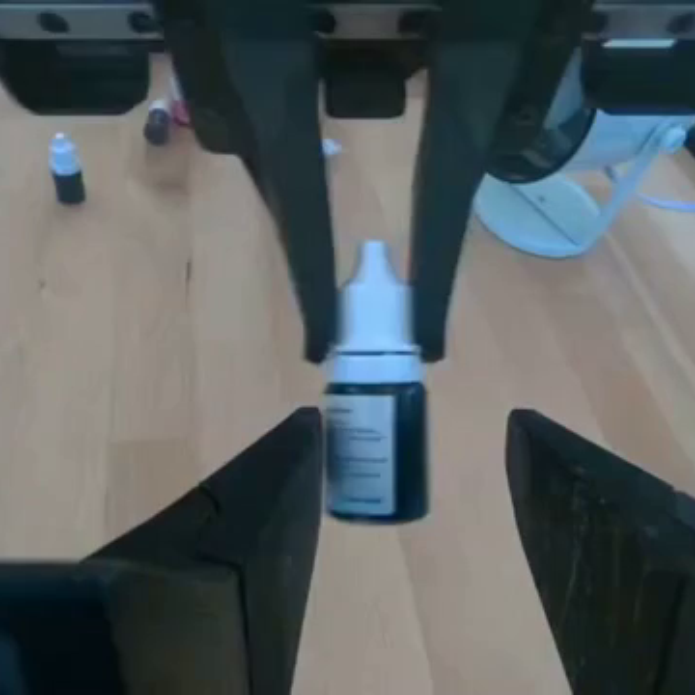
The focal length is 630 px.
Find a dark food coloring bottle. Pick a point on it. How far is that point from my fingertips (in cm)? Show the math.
Where the fingertips would meet: at (407, 452), depth ≈ 10.9 cm
Dark food coloring bottle: at (377, 394), depth ≈ 11.2 cm
Forward = object depth - fingertip depth = 11.2 - 10.9 = 0.3 cm
Right of the fingertips ≈ -0.5 cm
Down from the fingertips ≈ -1.0 cm
Total distance = √(forward² + right² + down²) = √(0.3² + (-0.5)² + (-1.0)²) = 1.2 cm
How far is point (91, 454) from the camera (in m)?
0.318
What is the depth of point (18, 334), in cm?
35.6
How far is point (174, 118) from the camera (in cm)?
50.9
